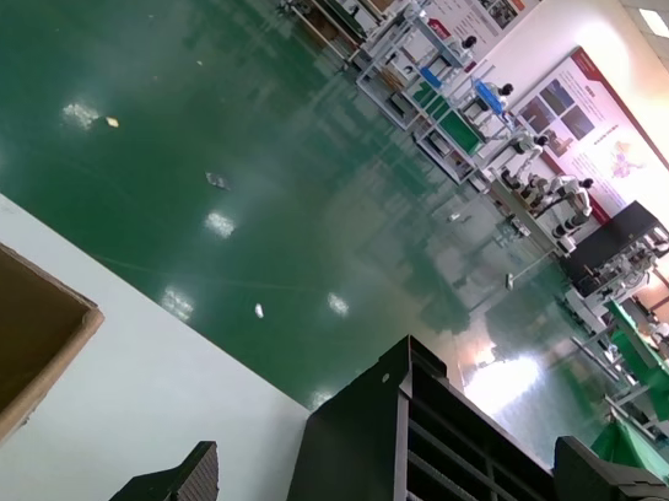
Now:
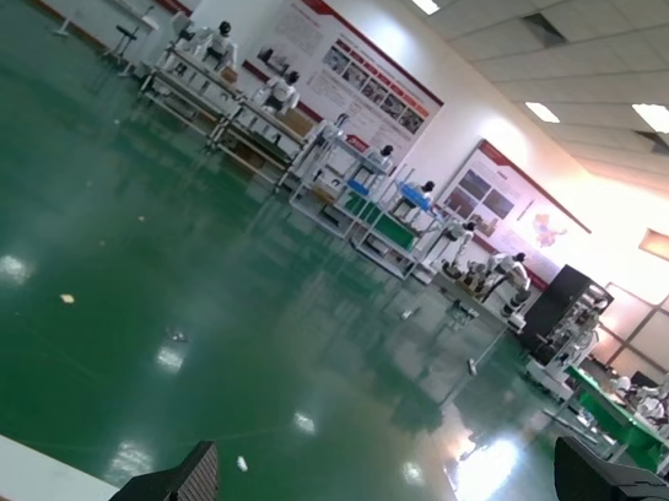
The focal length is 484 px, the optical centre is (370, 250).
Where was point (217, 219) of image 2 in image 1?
[279, 83]
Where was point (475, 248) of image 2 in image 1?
[541, 166]
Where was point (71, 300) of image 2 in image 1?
[116, 124]
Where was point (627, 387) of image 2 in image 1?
[666, 333]
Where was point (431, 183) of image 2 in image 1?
[509, 86]
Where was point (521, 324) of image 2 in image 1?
[570, 248]
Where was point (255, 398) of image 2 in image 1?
[287, 259]
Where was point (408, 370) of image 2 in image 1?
[446, 274]
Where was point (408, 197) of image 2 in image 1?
[481, 97]
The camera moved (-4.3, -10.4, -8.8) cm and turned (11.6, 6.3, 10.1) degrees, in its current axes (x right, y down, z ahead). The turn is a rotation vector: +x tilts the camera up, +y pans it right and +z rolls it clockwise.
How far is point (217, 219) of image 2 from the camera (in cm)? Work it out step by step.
Same point in image 1: (279, 83)
Lens distortion: small
Without the rotation = (279, 83) rotated by (-11.6, -6.3, -10.1) degrees = (209, 206)
Disparity in y = 206 - 219 = -13 px
Pixels from centre = 206 - 250 = -44 px
Depth = (focal length * move down - pixels from centre * move ahead) / disparity = (484 * (-10.4) - (-44) * (-8.8)) / (-13) = (-5033.6 - 387.2) / (-13) = -5420.8 / (-13) = 417.0 cm
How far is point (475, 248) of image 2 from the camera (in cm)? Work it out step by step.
Same point in image 1: (541, 166)
Lens distortion: small
Without the rotation = (541, 166) rotated by (-11.6, -6.3, -10.1) degrees = (473, 243)
Disparity in y = 243 - 248 = -5 px, too small to triangulate
Depth: about 826.9 cm
